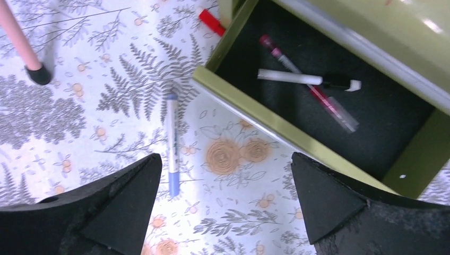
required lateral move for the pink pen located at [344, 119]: Right.
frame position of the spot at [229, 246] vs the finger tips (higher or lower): Lower.
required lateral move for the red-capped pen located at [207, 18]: Left.
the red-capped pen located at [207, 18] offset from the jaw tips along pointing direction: 17.7 centimetres.
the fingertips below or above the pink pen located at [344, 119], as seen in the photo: Below.
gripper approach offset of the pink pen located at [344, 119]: 8.7 centimetres.
